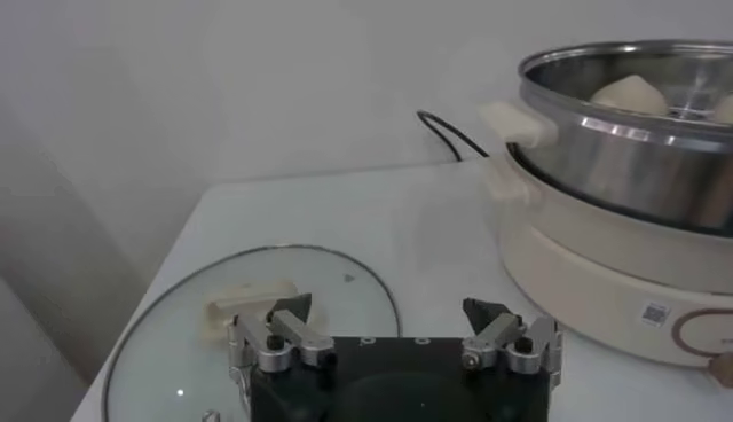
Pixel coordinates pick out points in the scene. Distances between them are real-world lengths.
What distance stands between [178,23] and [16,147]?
0.34 m

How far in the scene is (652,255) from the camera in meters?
0.29

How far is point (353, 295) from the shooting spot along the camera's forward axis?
422 mm

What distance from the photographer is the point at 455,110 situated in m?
0.64

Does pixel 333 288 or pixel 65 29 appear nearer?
pixel 333 288

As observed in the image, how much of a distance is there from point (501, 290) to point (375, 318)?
14.9cm

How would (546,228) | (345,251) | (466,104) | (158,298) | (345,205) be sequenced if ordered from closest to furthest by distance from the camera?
(546,228)
(158,298)
(345,251)
(345,205)
(466,104)

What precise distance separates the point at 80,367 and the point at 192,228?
622mm

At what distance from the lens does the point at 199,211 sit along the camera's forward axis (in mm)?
588

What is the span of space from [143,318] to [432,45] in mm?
532

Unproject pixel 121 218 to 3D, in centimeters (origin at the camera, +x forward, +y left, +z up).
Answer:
(67.7, 44.6, -1.0)

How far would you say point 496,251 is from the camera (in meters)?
0.48

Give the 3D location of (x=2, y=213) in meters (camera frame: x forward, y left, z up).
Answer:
(0.646, 0.633, -0.002)

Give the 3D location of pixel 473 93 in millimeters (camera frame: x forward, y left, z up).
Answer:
(626, -175, 198)

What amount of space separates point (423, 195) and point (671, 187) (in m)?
0.36

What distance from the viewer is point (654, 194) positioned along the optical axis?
26.9cm

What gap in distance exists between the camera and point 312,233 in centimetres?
52.9

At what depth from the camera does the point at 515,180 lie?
1.175ft

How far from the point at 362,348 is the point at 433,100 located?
0.54 metres

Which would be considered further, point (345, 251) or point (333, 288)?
point (345, 251)

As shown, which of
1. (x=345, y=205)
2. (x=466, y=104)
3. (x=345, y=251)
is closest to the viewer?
(x=345, y=251)

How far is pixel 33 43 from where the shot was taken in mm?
519
